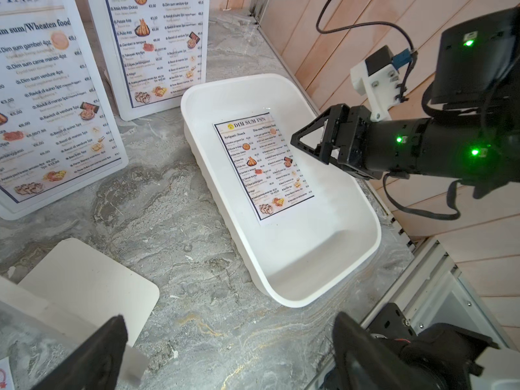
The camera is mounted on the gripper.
If this picture were projected onto a translucent screen, which side would the white menu holder at <154, 64> be on for someone watching from behind it: right or left?
Answer: right
Relative to the Dim Sum Inn menu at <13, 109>, is a leftward gripper move in the camera view a move toward or away from it?
Answer: toward
Suppose a hand presses on the camera-view right side of the Dim Sum Inn menu and shoves it sideways; will the Dim Sum Inn menu go away from the gripper or toward the gripper?
Answer: away from the gripper
